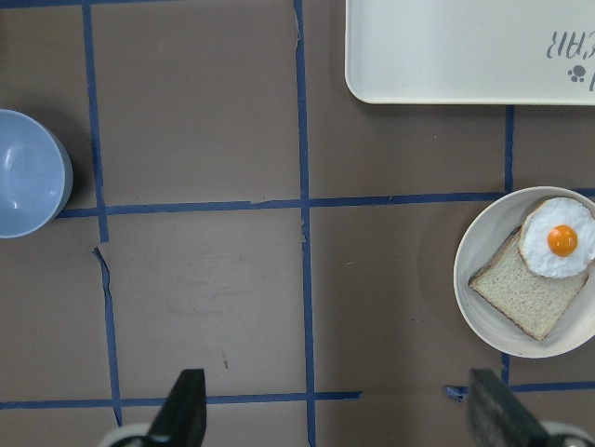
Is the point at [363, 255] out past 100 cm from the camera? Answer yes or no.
no
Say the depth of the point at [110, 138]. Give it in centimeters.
50
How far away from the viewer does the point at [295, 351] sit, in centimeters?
53
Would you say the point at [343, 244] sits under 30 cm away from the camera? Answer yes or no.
no
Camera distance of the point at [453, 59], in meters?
0.49
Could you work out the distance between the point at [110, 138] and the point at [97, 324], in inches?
9
